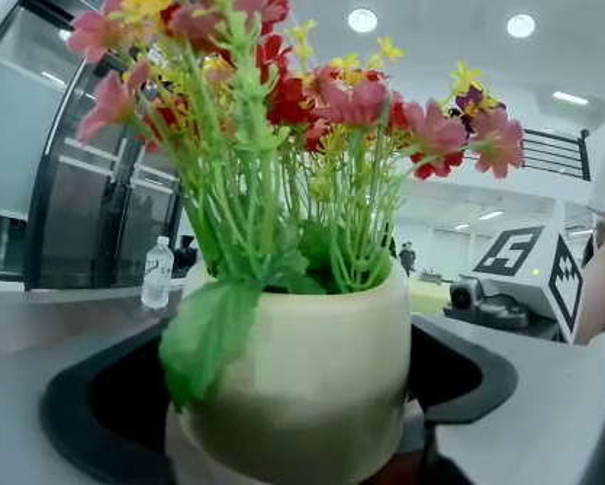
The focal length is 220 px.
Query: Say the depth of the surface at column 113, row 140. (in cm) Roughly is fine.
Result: About 166 cm
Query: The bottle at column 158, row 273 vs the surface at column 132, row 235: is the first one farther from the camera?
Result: No
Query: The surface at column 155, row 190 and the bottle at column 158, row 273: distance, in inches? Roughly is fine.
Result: About 91 in
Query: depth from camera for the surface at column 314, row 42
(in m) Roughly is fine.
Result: About 3.52 m
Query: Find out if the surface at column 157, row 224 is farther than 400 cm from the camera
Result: No
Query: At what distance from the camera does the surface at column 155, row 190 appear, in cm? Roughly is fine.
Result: About 228 cm
